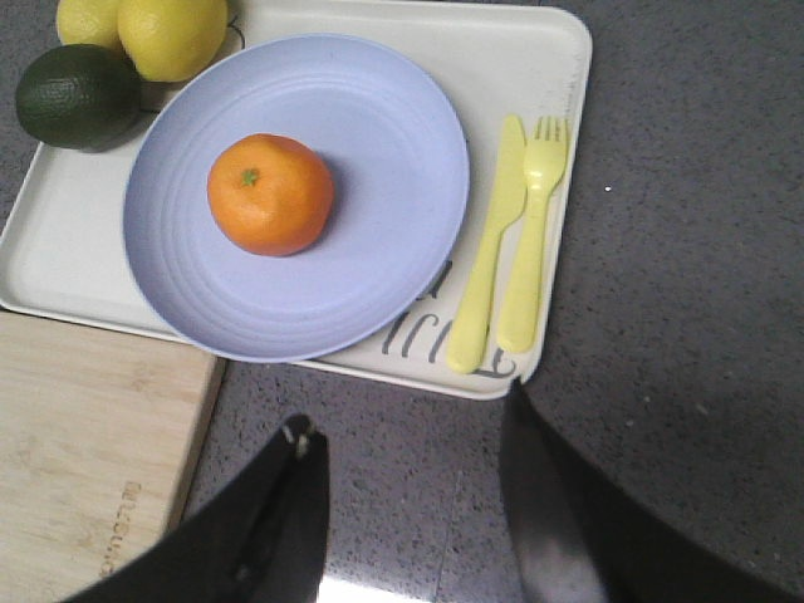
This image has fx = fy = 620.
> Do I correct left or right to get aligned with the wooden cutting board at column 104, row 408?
left
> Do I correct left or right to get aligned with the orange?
left
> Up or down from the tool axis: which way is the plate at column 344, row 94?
up
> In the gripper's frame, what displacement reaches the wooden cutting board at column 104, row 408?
184 mm left; 133 mm down; 232 mm forward
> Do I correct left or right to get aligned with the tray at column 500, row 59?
right
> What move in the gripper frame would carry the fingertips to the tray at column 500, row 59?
64 mm right; 67 mm up; 350 mm forward
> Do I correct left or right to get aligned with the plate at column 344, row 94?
left
